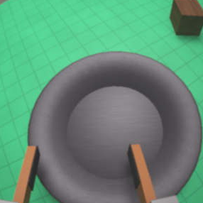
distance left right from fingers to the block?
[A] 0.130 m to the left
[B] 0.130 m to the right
B
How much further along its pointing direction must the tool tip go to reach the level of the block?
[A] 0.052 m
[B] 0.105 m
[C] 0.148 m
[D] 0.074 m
B
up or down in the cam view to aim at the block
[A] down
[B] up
B
